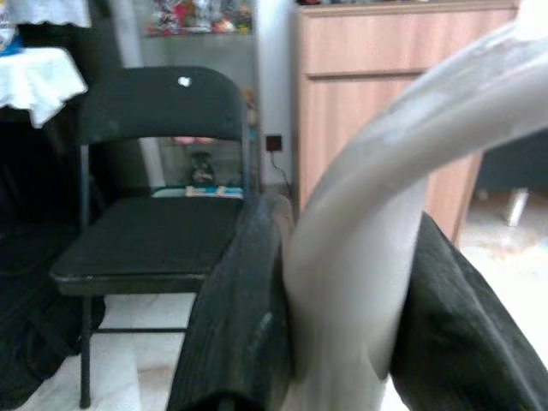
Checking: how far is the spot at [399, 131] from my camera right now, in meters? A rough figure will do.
Depth: 0.06 meters.

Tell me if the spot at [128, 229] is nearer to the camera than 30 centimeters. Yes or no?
No

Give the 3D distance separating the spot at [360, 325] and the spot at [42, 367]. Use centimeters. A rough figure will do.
About 109 centimeters apart.

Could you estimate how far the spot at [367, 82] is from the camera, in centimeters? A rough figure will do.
It's roughly 95 centimeters from the lens.

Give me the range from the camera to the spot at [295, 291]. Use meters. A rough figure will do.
Its depth is about 0.06 meters.

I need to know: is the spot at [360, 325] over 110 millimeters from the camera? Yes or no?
No

